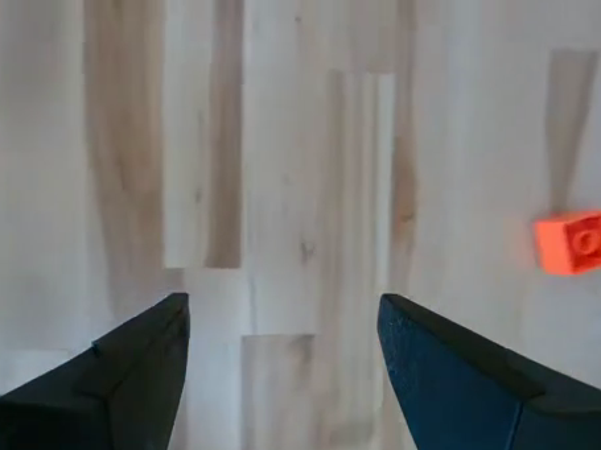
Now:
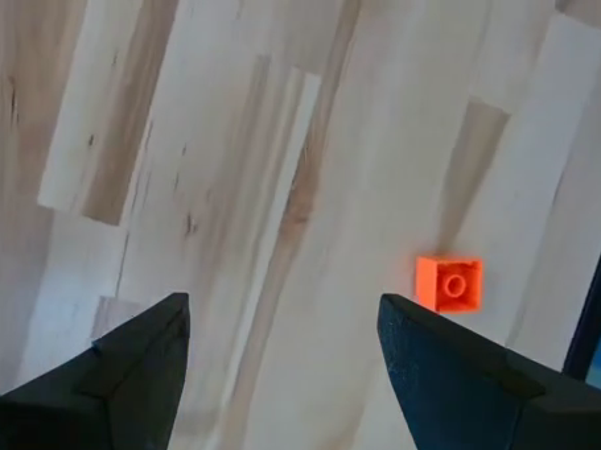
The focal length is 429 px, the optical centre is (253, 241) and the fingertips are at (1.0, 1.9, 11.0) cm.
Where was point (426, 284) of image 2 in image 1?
[552, 247]
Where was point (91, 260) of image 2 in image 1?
[224, 305]
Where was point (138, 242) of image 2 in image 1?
[261, 278]
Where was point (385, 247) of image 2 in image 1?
[497, 222]
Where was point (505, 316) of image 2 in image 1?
out of view
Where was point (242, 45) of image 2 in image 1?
[311, 65]
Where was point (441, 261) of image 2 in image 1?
[565, 221]
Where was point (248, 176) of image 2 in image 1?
[348, 189]
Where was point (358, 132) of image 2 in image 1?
[443, 118]
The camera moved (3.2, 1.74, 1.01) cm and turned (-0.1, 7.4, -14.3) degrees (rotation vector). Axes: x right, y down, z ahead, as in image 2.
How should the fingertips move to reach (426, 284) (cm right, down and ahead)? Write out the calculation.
Same point in image 1: (552, 247)
Lens distortion: too large to triangulate
Depth by eye ≈ 25.8 cm
Right of the camera = (x - centre x) * depth / focal length = (426 - 253) * 25.8 / 429 = 10.4 cm
Down from the camera = (y - centre y) * depth / focal length = (284 - 241) * 25.8 / 429 = 2.6 cm
Offset = (right, down, depth) - fingertips = (10.4, 2.6, 25.8) - (1.0, 1.9, 11.0) = (9.4, 0.7, 14.8) cm
Between the fingers? no
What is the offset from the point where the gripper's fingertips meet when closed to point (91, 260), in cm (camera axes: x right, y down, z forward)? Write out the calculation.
Same point in image 1: (224, 305)
Lens distortion: small
With the camera's turn undone = (224, 305) rotated by (0.1, -7.4, 14.3) degrees = (153, 289)
Parallax in x = 153 - 91 = 62 px
Pixels from centre = 153 - 253 = -100 px
Depth = (focal length * move right - pixels from centre * move ahead) / parallax = (429 * 3.2 - (-100) * 1.01) / 62 = (1372.8 - (-101)) / 62 = 1473.8 / 62 = 23.8 cm
Right of the camera = (x - centre x) * depth / focal length = (91 - 253) * 23.8 / 429 = -9.0 cm
Down from the camera = (y - centre y) * depth / focal length = (260 - 241) * 23.8 / 429 = 1.1 cm
Offset = (right, down, depth) - fingertips = (-9.0, 1.1, 23.8) - (1.0, 1.9, 11.0) = (-10.0, -0.8, 12.8) cm
Between the fingers? no
